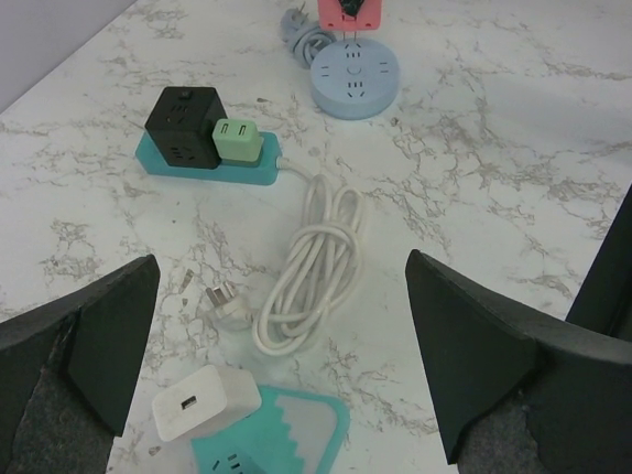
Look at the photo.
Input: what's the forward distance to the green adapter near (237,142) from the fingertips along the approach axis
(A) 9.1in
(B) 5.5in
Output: A
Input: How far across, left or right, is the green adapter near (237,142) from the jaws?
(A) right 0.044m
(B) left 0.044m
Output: B
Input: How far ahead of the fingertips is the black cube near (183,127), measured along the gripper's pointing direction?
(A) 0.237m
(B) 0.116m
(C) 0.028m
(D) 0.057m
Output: A
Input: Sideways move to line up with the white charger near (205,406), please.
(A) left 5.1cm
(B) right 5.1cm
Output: A
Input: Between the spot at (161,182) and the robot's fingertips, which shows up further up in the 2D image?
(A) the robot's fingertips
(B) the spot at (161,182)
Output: B
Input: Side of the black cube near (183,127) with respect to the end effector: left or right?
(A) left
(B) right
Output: A
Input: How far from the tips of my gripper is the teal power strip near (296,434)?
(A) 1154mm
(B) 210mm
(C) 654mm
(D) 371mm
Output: B
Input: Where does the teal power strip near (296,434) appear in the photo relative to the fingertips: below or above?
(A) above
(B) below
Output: B
